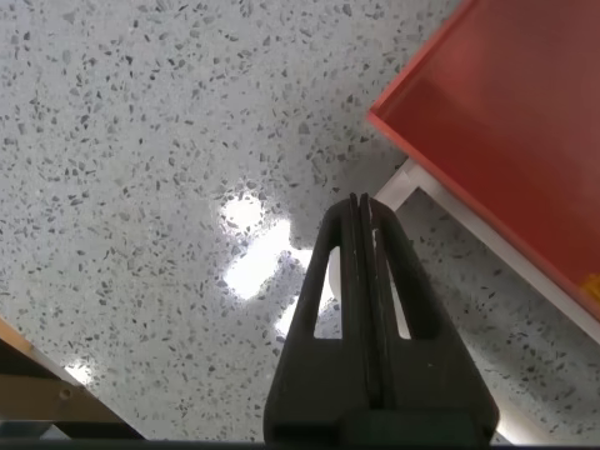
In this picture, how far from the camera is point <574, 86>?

Point <574, 86> sits about 146 millimeters away.

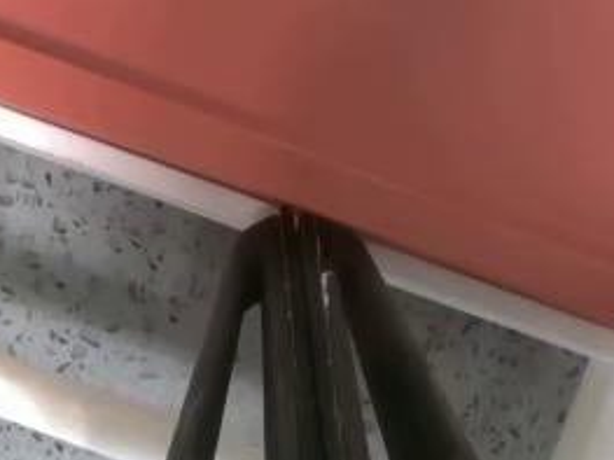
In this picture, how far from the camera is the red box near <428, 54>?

The red box near <428, 54> sits about 110 millimeters away.

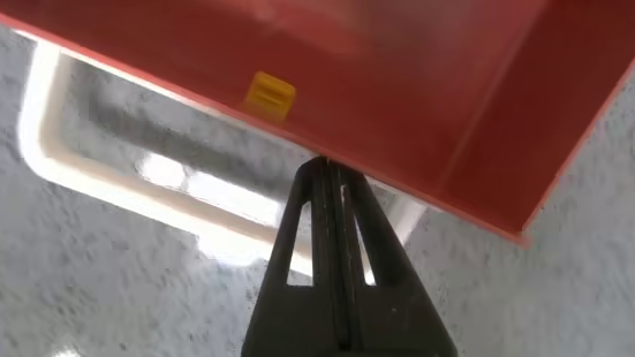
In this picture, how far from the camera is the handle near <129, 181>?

The handle near <129, 181> sits about 168 millimeters away.

